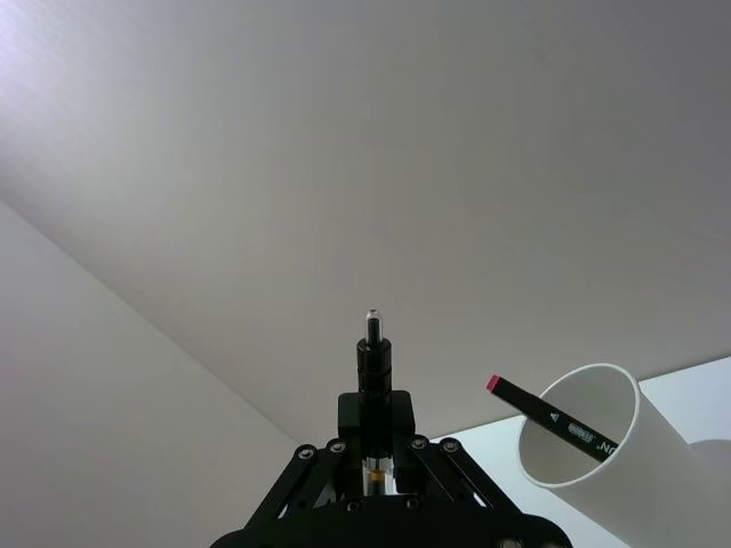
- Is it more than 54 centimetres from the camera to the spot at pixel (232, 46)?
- Nope.
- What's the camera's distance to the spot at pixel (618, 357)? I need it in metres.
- 0.414 metres.
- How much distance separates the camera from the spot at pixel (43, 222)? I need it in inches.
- 30.8 inches.
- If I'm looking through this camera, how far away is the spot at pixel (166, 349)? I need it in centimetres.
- 76.7 centimetres.
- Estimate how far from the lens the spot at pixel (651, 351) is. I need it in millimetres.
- 391 millimetres.
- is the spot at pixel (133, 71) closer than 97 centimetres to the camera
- Yep.
